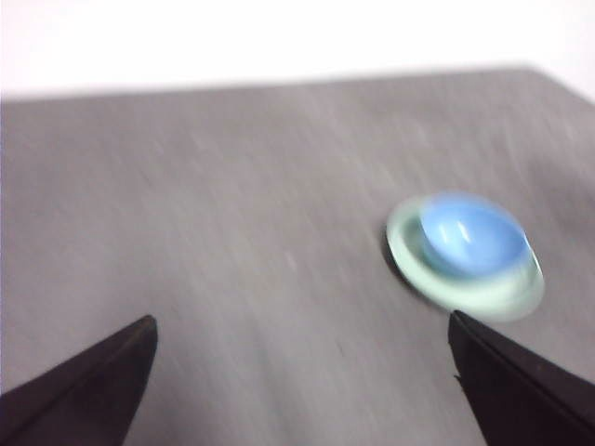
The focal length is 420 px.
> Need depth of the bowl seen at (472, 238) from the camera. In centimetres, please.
57.3cm
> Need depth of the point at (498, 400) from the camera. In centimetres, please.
9.6cm
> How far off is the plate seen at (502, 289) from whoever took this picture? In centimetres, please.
54.1cm
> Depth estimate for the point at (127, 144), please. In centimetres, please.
64.8cm
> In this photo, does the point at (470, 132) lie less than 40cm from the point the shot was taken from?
no
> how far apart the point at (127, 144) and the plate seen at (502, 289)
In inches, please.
22.5in
